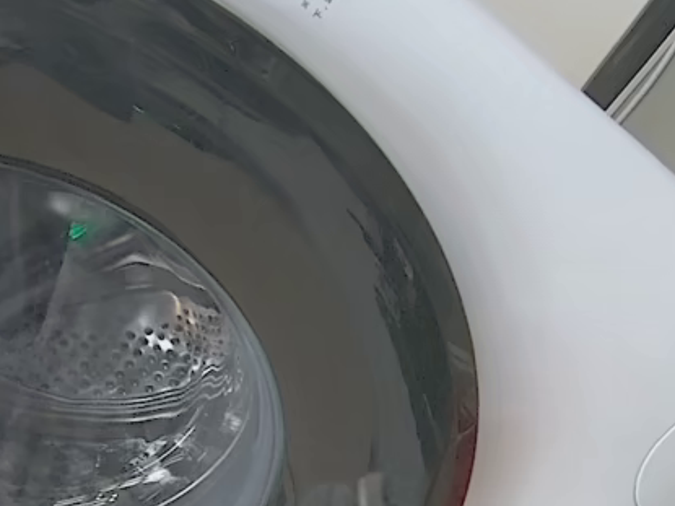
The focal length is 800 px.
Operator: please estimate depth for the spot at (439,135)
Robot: About 0.348 m
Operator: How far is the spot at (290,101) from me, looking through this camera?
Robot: About 0.300 m
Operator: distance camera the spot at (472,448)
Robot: About 0.382 m
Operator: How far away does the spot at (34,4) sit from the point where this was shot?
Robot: About 0.282 m
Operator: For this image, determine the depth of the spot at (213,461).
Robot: About 0.457 m
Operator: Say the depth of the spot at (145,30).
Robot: About 0.287 m
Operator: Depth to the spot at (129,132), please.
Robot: About 0.302 m
